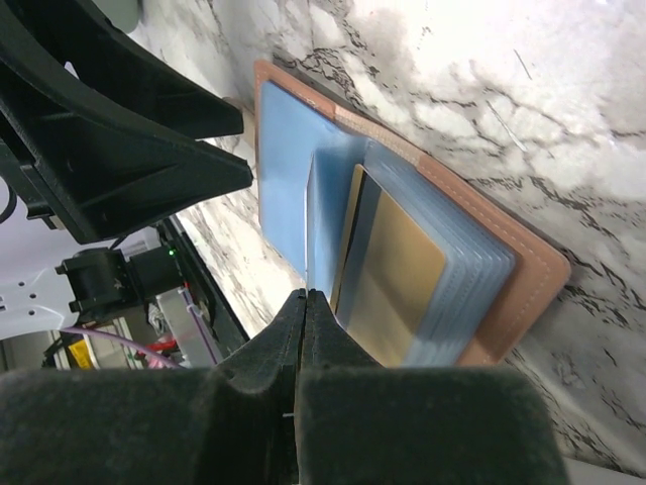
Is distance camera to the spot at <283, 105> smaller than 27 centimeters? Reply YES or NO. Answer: YES
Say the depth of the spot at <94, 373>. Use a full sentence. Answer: The z-distance from the camera to the spot at <94, 373> is 3.4 centimeters.
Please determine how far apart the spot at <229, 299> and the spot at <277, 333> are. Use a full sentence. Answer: Measured point to point, the spot at <229, 299> and the spot at <277, 333> are 34.0 centimeters apart.
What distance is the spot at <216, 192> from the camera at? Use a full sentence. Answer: In this image, the depth of the spot at <216, 192> is roughly 20.4 centimeters.
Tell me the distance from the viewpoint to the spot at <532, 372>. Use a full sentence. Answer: The distance from the camera to the spot at <532, 372> is 12.8 centimeters.
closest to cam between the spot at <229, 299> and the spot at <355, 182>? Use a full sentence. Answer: Measured from the camera, the closer of the spot at <229, 299> and the spot at <355, 182> is the spot at <355, 182>.
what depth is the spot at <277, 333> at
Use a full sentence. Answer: From where the picture was taken, the spot at <277, 333> is about 9.8 centimeters away.
